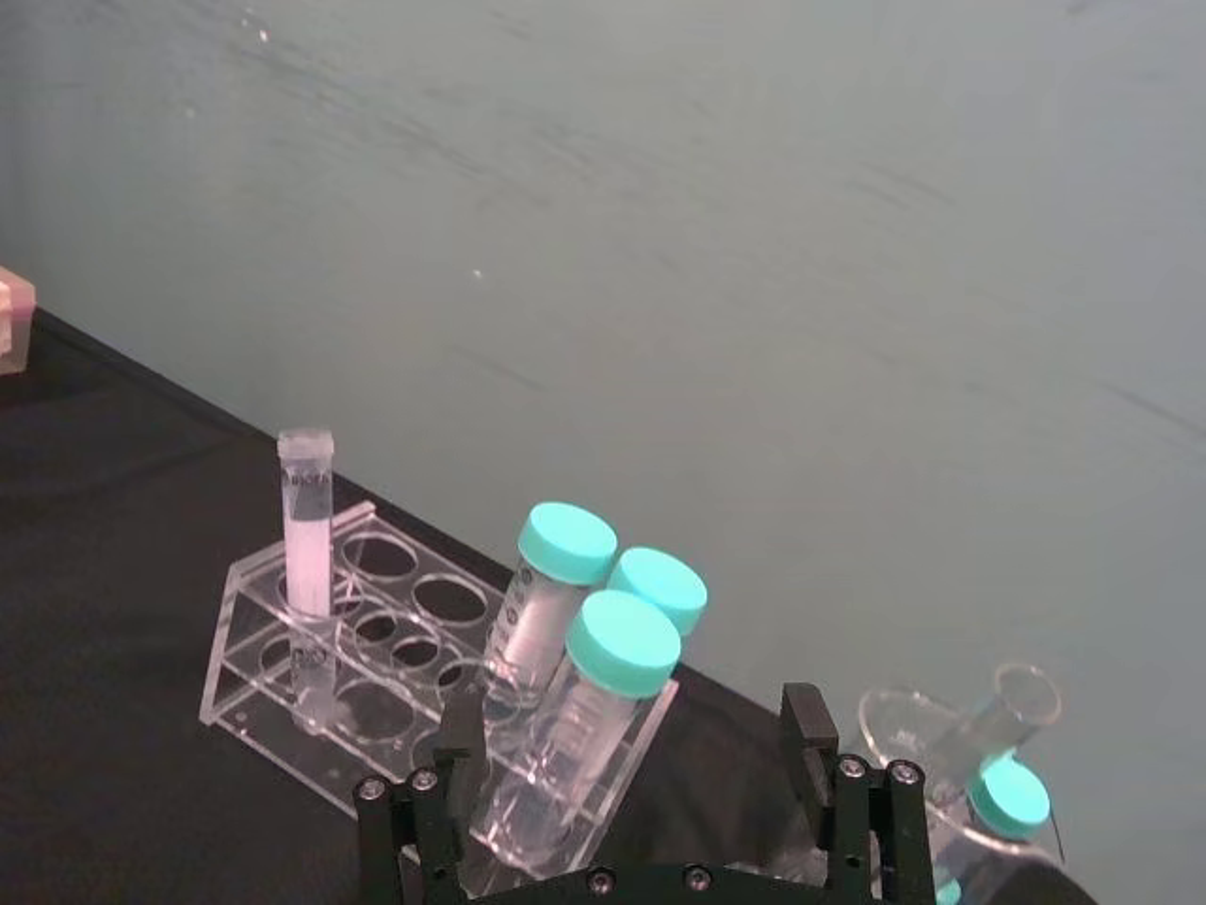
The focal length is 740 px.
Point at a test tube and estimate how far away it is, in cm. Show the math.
Pixel: (304, 551)
Edges: (304, 428), (311, 732)
Size in the image = √((311 - 304)² + (732 - 428)²) = 304 px
True size ≈ 10.7 cm
Distance from the camera = focal length × true size / size in the image = 740 × 10.7 / 304 = 26.0 cm
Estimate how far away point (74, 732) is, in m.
0.263
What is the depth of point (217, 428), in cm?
46.5
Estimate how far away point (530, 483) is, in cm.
83.9
